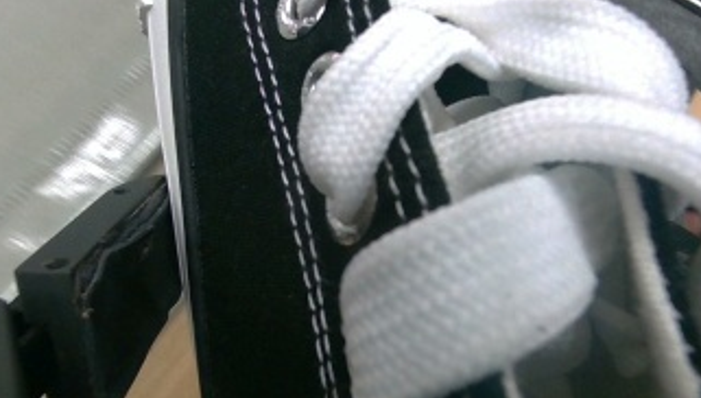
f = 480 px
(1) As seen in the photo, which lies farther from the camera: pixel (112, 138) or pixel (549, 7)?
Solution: pixel (112, 138)
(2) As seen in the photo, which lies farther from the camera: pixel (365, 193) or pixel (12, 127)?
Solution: pixel (12, 127)
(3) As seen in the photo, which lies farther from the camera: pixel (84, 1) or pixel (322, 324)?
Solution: pixel (84, 1)
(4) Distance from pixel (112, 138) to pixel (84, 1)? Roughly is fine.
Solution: roughly 13 centimetres
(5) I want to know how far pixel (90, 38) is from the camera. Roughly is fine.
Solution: roughly 37 centimetres
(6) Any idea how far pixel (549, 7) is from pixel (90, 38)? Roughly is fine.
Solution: roughly 40 centimetres
